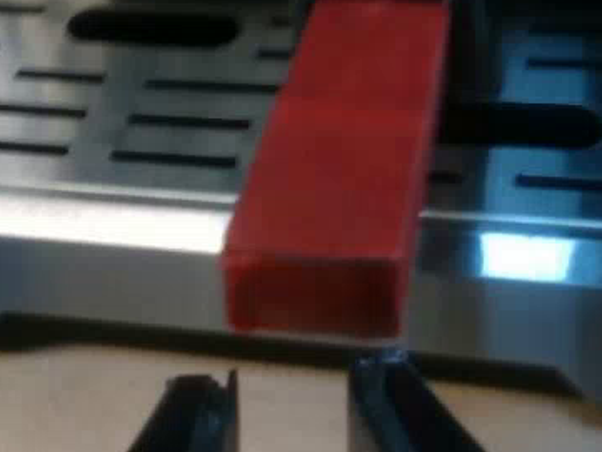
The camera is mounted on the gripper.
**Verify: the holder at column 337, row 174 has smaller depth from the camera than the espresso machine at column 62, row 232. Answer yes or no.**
yes

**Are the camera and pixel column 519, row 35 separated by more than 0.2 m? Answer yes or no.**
yes

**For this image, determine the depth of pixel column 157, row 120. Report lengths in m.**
0.290

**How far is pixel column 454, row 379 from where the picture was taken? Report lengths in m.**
0.288

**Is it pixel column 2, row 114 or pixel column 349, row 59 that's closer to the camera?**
pixel column 349, row 59

